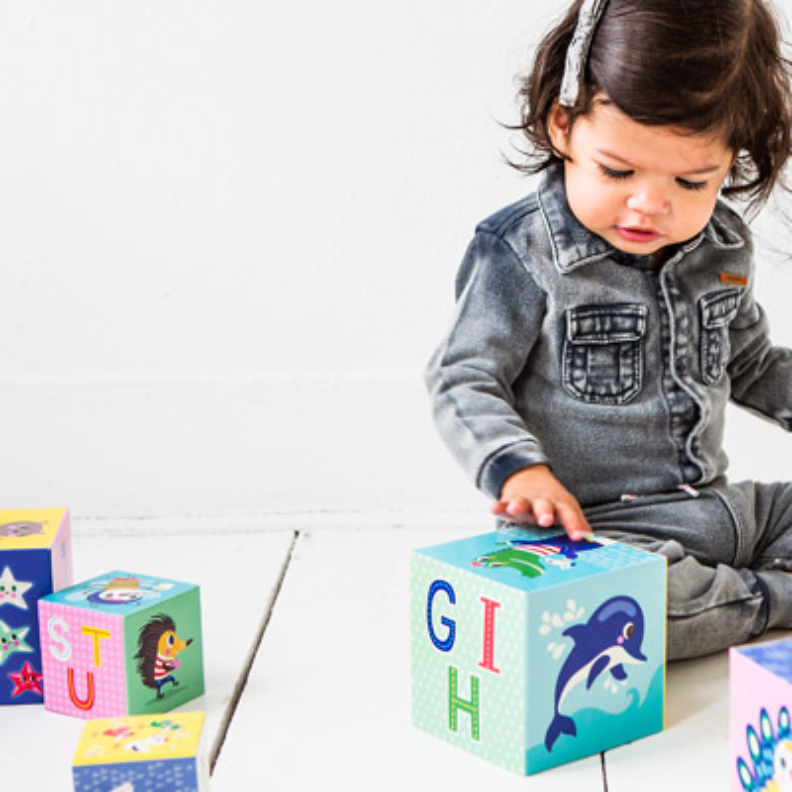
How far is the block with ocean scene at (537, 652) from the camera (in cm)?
120.8
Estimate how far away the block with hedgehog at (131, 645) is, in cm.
126.7
